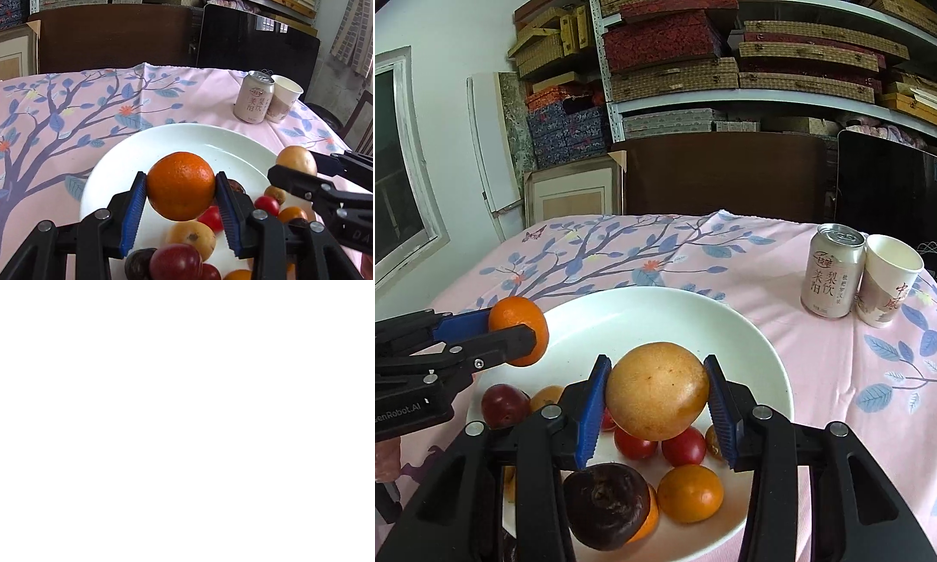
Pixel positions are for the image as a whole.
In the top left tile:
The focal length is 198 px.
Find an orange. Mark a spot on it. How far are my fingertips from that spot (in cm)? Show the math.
Where the fingertips would meet: pixel (179, 180), depth ≈ 13.1 cm
Orange: pixel (181, 186), depth ≈ 10.6 cm
Forward = object depth - fingertip depth = 10.6 - 13.1 = -2.5 cm
Right of the fingertips ≈ 0.1 cm
Down from the fingertips ≈ -0.3 cm
Straight-line distance = √(forward² + right² + down²) = √((-2.5)² + 0.1² + (-0.3)²) = 2.5 cm
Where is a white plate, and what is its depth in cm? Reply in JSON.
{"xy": [119, 161], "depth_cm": 21.3}
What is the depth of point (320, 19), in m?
1.09
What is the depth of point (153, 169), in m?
0.12
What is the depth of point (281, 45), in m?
1.06
